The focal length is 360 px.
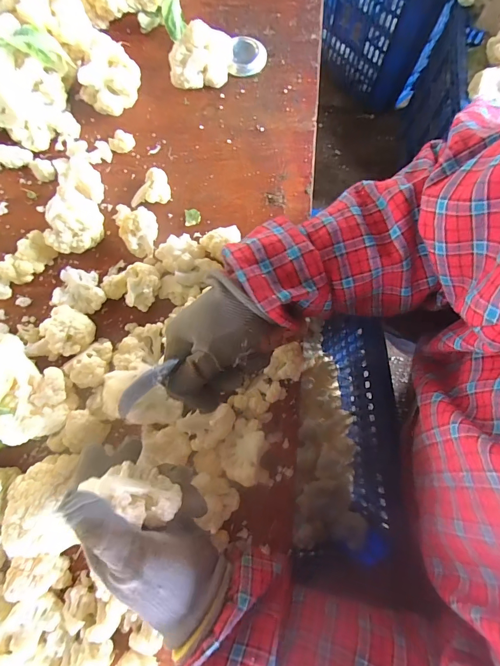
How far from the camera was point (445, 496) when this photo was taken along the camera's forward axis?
0.242 metres

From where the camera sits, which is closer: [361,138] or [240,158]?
[240,158]

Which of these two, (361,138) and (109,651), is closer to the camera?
(109,651)

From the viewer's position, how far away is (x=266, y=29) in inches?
19.82

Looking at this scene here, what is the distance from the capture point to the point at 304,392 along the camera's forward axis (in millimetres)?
636

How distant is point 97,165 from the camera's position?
0.455m

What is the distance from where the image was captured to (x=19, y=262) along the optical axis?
1.316 ft

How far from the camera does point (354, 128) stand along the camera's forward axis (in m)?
0.943

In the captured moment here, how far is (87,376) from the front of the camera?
36.7cm

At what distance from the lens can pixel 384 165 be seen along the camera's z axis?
89.6 centimetres

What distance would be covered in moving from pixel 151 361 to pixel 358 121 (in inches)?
35.82

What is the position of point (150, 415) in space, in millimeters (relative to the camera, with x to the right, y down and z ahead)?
(-87, 73, 316)

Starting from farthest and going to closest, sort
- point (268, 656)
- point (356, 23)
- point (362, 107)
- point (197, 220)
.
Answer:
1. point (362, 107)
2. point (356, 23)
3. point (197, 220)
4. point (268, 656)

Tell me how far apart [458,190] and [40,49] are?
1.483 ft

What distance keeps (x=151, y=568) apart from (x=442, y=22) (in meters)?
1.085

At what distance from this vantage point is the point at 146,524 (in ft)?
0.846

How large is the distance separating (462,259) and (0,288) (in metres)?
0.459

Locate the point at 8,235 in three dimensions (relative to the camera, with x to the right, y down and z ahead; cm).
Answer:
(-29.9, -12.1, 44.5)

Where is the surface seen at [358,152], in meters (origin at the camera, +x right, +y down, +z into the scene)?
(0.274, -0.459, 0.913)

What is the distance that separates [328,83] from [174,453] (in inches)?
41.36

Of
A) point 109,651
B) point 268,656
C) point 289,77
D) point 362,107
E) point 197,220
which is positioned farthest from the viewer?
point 362,107

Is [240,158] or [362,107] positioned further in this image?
[362,107]

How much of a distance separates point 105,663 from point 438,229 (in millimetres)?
445
